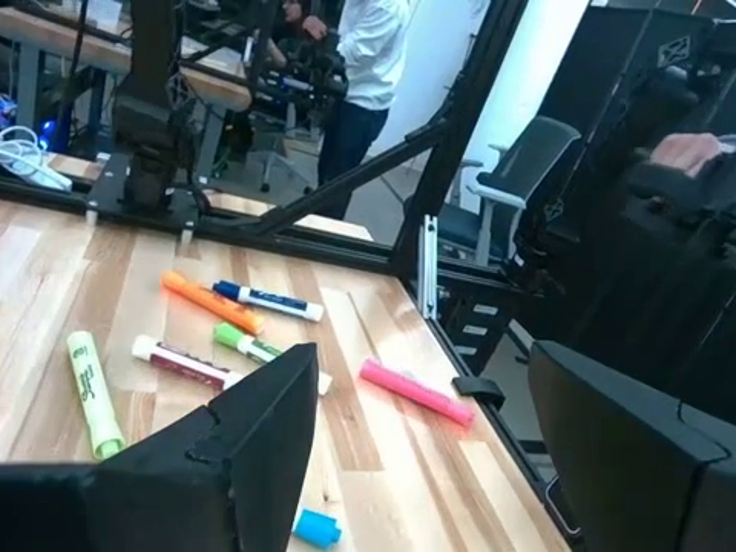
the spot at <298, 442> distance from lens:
3.5 inches
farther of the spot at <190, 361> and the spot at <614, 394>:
the spot at <190, 361>
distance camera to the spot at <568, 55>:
110.2 inches
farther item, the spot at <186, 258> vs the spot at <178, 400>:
the spot at <186, 258>
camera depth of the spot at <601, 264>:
96.8 inches
